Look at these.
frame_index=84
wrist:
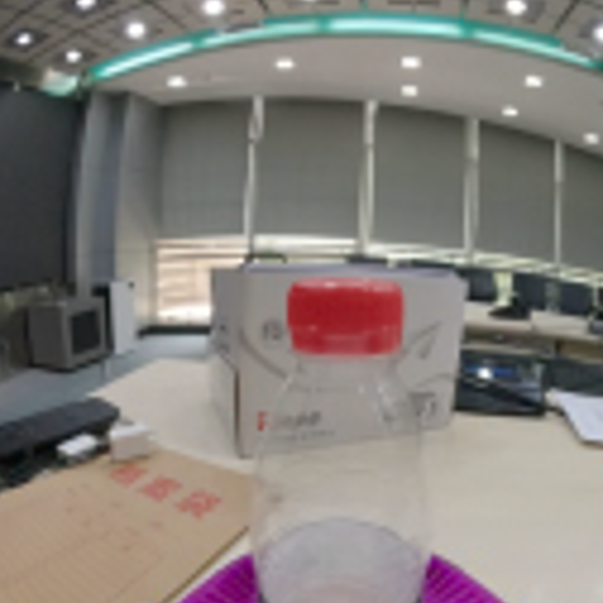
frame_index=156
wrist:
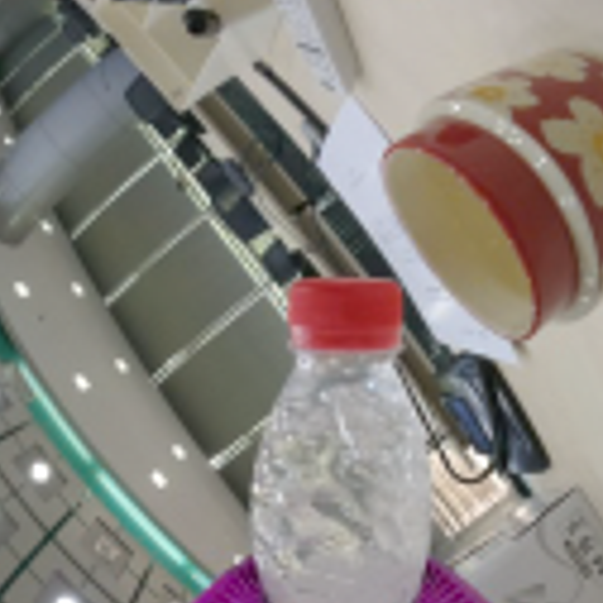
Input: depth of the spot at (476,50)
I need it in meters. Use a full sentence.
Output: Relative to the camera, the spot at (476,50) sits at a depth of 0.17 meters.
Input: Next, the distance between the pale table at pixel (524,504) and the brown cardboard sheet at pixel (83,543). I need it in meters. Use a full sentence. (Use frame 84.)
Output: The distance from the pale table at pixel (524,504) to the brown cardboard sheet at pixel (83,543) is 0.44 meters.
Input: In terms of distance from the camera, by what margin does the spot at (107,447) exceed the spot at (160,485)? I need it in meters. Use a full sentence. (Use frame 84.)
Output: Relative to the camera, the spot at (107,447) is deeper than the spot at (160,485) by 0.08 meters.
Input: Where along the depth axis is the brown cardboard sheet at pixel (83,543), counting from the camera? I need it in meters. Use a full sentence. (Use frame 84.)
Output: Relative to the camera, the brown cardboard sheet at pixel (83,543) sits at a depth of 0.28 meters.
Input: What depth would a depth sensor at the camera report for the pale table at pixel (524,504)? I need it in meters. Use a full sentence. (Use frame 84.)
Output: The range from the camera to the pale table at pixel (524,504) is 0.36 meters.
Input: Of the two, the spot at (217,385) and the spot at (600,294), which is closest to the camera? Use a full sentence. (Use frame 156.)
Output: Between the spot at (600,294) and the spot at (217,385), the nearer to the camera turns out to be the spot at (600,294).
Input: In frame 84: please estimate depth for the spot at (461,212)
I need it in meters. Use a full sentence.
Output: Seen from the camera, the spot at (461,212) lies at a depth of 5.06 meters.
